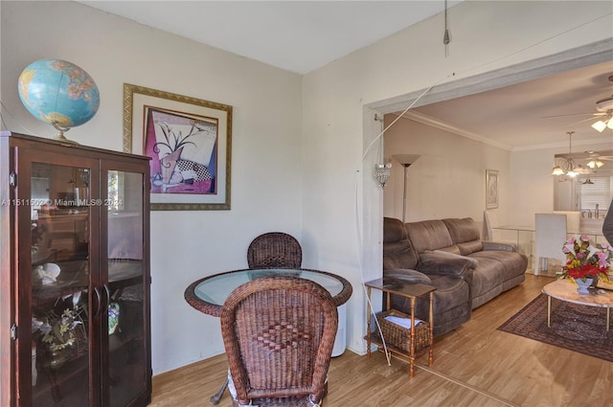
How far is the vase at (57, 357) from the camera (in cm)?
149.2
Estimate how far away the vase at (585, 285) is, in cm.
308.8
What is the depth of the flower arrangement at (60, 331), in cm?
152.1
